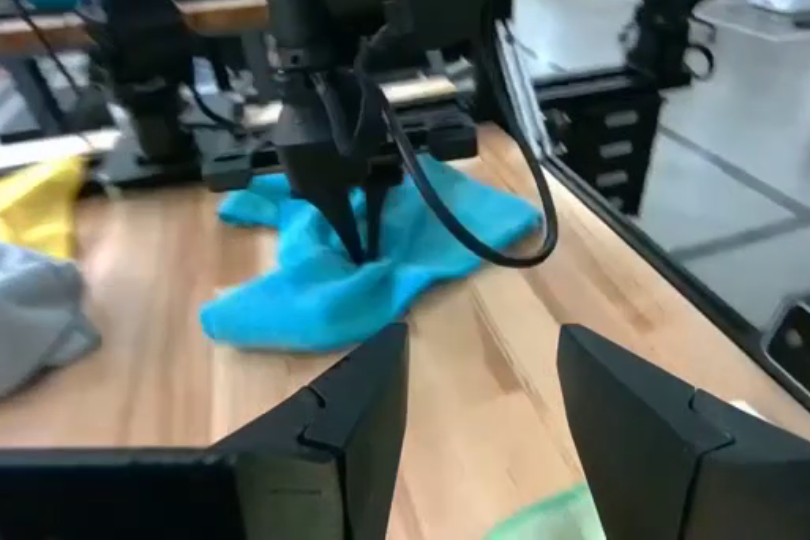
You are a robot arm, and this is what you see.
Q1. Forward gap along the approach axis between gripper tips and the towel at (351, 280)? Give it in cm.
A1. The towel at (351, 280) is 24.3 cm ahead.

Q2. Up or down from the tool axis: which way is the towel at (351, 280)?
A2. The gripper should go down.

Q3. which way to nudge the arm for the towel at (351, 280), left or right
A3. Easy: left.

